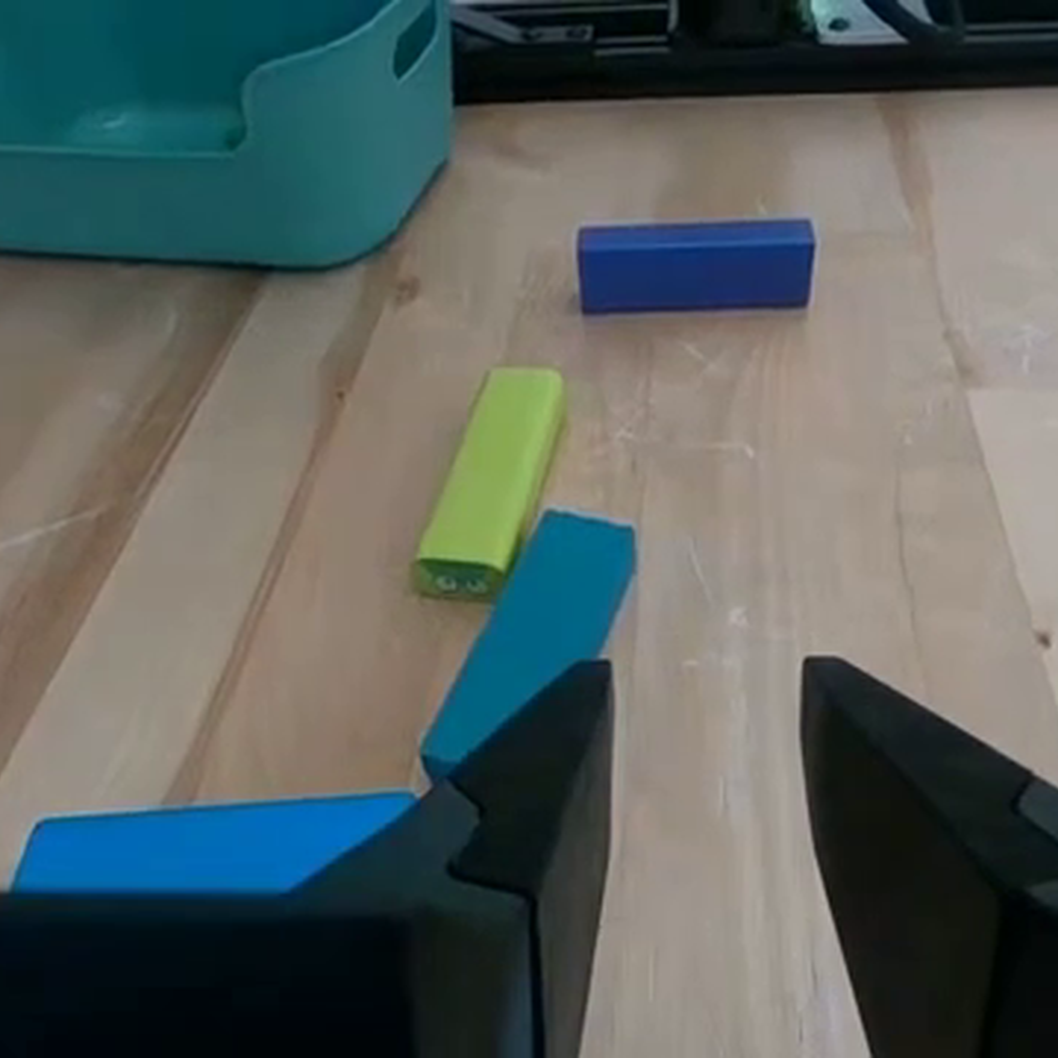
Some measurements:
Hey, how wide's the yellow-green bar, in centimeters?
2.4 cm

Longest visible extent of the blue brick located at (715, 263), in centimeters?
7.4 cm

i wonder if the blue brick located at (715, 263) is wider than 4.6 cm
no

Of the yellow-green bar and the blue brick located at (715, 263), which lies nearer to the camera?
the yellow-green bar

